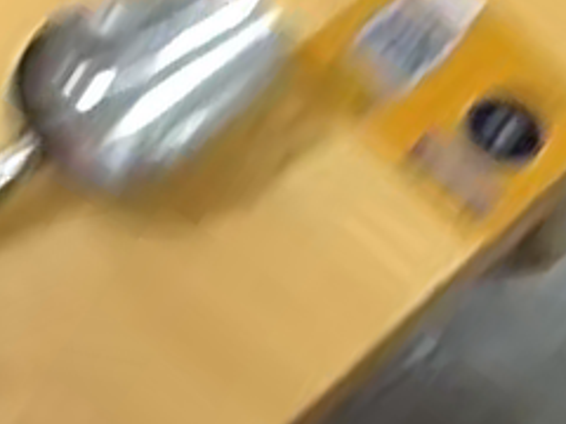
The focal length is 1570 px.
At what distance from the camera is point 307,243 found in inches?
27.02

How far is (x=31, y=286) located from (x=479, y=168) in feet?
0.676

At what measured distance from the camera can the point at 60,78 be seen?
688 mm

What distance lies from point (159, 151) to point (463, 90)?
14.3 centimetres

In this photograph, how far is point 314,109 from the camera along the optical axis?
710 millimetres

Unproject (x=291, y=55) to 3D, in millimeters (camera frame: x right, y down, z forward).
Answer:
(4, -72, 722)

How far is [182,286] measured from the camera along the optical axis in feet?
2.227

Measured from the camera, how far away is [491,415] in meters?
1.392

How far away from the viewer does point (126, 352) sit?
673mm

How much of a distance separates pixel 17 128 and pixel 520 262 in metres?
0.917

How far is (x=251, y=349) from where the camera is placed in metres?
0.668

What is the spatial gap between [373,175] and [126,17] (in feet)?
0.428

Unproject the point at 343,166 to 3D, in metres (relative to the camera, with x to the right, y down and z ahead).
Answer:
(0.027, -0.021, 0.700)

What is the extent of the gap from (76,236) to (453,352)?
0.880m

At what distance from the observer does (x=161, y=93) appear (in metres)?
0.693

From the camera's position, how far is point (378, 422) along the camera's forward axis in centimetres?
141.5

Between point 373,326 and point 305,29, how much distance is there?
0.493 feet

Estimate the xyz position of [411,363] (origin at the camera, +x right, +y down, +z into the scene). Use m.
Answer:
(0.121, 0.143, 1.472)
